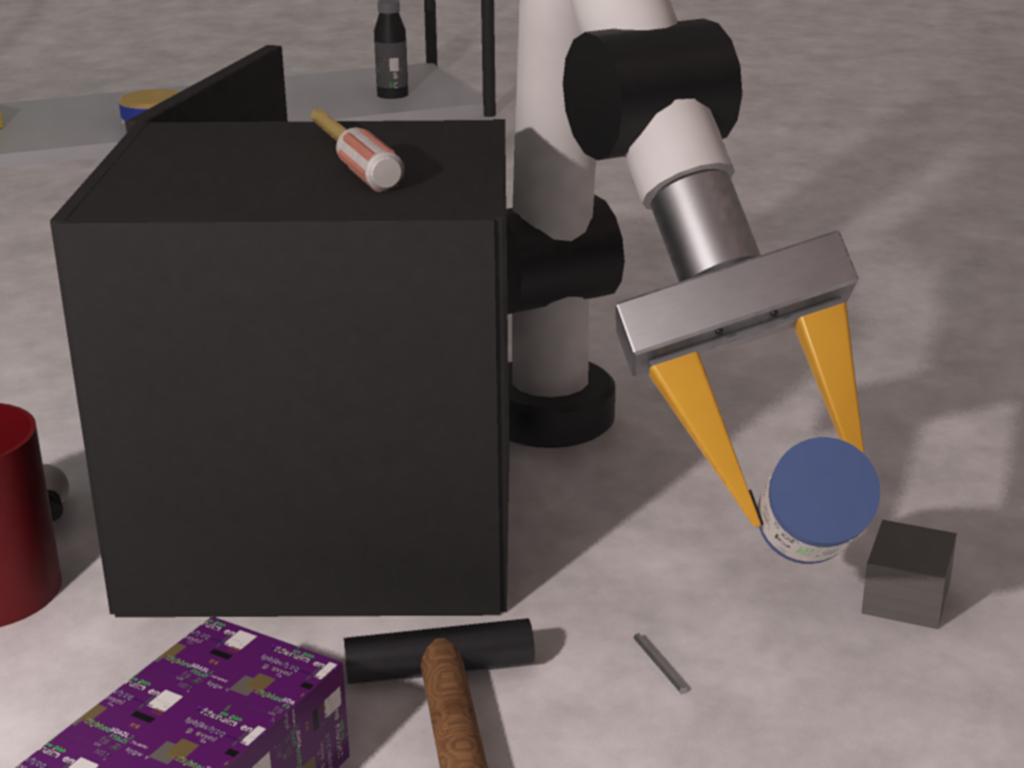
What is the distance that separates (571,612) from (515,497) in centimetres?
15.0

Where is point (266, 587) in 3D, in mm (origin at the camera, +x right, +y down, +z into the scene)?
(-153, 127, 915)

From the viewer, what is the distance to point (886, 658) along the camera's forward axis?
878 millimetres

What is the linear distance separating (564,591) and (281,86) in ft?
1.702

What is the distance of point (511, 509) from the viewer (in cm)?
104.1

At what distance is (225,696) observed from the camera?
748 mm

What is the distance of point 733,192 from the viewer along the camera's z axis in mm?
886

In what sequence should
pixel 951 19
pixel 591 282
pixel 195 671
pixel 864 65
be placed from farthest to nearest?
pixel 951 19 > pixel 864 65 > pixel 591 282 > pixel 195 671

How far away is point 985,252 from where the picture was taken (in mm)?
1498

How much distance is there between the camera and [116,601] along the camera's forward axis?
92.0cm

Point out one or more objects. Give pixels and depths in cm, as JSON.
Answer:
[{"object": "bottle", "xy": [818, 500], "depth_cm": 78.9}]

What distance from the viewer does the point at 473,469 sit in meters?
0.878

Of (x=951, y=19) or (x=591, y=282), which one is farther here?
(x=951, y=19)

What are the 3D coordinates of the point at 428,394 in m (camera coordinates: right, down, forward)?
(-0.049, 0.006, 0.857)

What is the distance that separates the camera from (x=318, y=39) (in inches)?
95.82

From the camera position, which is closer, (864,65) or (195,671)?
(195,671)

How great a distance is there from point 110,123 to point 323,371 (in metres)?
1.186

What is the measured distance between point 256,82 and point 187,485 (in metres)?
0.416
